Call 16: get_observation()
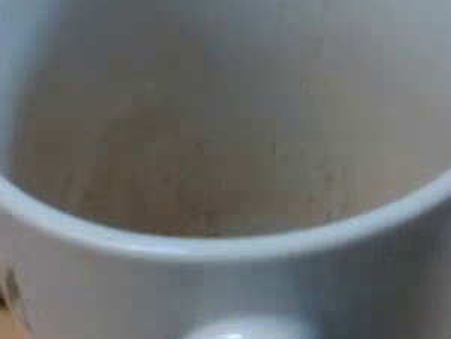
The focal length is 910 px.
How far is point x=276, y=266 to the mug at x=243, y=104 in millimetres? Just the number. 77
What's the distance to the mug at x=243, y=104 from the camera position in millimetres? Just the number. 179
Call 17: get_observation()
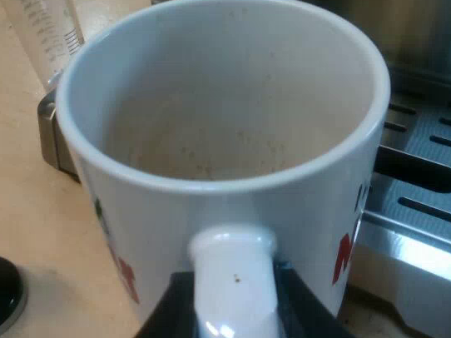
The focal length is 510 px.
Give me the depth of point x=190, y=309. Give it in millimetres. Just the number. 90
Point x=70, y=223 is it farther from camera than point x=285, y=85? yes
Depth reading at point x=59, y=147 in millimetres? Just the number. 319
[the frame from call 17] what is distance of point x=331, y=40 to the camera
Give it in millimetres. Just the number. 146
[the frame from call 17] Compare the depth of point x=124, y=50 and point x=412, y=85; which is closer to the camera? point x=124, y=50
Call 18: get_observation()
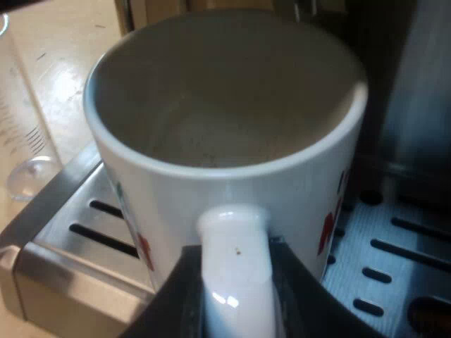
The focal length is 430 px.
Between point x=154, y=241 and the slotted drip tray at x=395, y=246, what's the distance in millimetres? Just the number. 119
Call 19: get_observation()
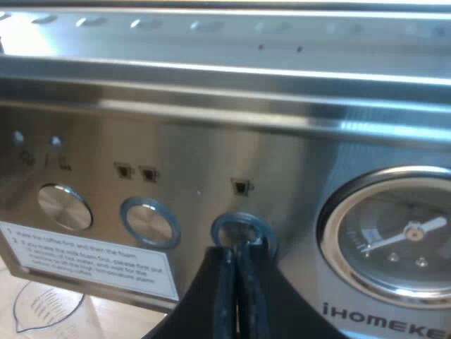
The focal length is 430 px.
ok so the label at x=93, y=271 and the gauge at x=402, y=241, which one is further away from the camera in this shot label
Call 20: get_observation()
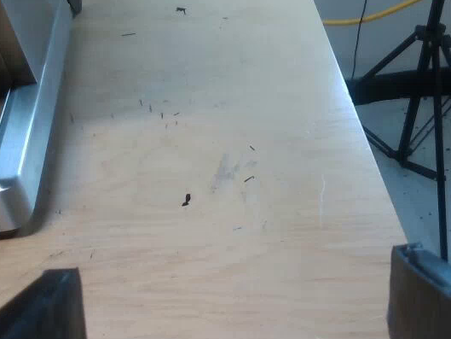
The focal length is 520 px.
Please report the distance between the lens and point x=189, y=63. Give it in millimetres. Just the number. 566
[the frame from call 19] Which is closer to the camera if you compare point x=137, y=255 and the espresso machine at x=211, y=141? espresso machine at x=211, y=141
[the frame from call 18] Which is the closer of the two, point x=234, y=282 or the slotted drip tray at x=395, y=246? point x=234, y=282
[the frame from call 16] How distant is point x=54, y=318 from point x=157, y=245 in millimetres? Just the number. 25
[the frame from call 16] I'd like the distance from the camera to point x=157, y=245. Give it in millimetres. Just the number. 105
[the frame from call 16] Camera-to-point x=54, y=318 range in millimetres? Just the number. 121
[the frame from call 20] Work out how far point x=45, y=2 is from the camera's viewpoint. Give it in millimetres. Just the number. 529
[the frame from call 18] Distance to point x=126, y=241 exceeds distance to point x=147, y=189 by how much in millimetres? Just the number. 91
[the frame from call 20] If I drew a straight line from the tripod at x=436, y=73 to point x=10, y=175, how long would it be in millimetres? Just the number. 1044
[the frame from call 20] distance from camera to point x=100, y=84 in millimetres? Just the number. 551
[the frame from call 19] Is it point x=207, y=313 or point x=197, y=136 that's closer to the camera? point x=207, y=313
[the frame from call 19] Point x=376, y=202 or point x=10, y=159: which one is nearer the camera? point x=376, y=202
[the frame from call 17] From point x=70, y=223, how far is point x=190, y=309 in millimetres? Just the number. 246
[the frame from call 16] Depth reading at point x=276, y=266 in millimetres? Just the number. 105
